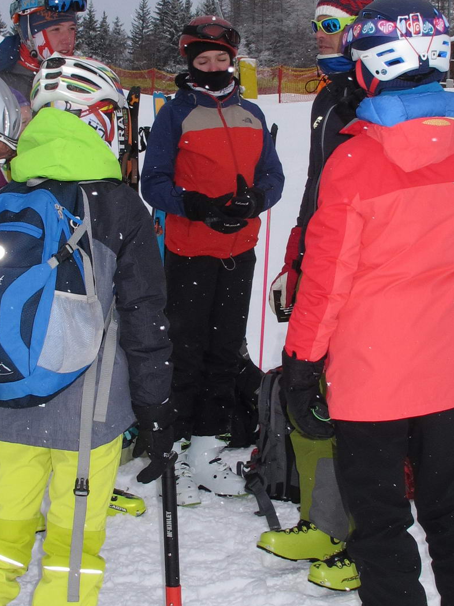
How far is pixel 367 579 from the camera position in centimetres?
272

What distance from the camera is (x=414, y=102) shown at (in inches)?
96.1

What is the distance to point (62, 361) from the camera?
91.4 inches

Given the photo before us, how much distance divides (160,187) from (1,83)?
133cm

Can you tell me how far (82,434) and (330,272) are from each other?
886mm

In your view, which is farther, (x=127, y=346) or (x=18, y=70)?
(x=18, y=70)

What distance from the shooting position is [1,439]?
2.51m

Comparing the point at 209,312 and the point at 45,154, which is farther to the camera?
the point at 209,312

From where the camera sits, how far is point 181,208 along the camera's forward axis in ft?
12.9

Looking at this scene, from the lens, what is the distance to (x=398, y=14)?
245 centimetres

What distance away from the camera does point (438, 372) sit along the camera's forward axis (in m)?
2.63

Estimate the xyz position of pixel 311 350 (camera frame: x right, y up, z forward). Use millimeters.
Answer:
(261, -143, 2598)

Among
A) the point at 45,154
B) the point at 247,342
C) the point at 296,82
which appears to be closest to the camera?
the point at 45,154

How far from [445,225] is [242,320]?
1.89 m

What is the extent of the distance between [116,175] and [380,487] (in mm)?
1285

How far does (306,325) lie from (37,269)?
853mm

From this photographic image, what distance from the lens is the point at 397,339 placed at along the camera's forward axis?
8.39 ft

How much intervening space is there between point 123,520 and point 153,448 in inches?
60.1

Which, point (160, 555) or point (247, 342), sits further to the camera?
point (247, 342)

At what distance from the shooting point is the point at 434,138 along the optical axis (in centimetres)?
243

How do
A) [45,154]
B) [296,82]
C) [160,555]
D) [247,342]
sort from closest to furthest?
[45,154] → [160,555] → [247,342] → [296,82]

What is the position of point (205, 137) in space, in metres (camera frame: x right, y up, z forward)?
(-0.11, 0.82, 3.99)

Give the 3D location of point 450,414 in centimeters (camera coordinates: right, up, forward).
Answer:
(71, -35, 272)
